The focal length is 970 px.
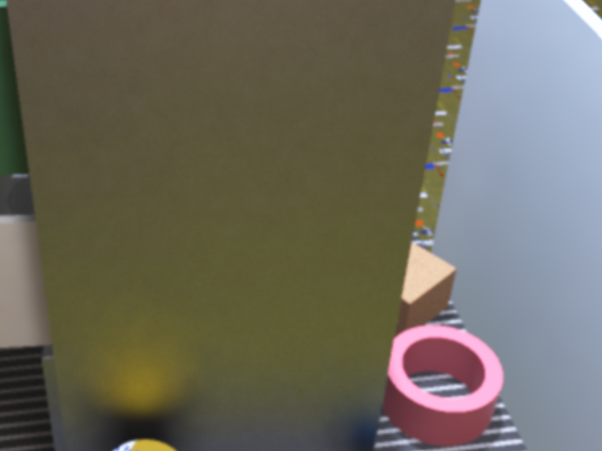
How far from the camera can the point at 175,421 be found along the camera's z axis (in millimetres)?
789

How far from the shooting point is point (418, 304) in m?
0.99

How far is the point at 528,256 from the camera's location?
1558 millimetres

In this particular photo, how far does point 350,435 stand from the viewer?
0.83 metres

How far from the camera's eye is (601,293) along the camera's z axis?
1.36 m

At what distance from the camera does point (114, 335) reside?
2.348 feet

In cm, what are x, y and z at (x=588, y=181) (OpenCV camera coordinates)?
(38.3, -5.9, 136.1)

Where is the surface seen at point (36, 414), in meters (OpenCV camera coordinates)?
(-0.249, 0.179, 0.899)

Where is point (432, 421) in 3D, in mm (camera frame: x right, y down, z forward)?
(116, 175, 892)

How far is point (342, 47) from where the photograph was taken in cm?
59.2

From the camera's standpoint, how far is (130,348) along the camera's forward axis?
2.385 feet

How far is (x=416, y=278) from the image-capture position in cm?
100.3
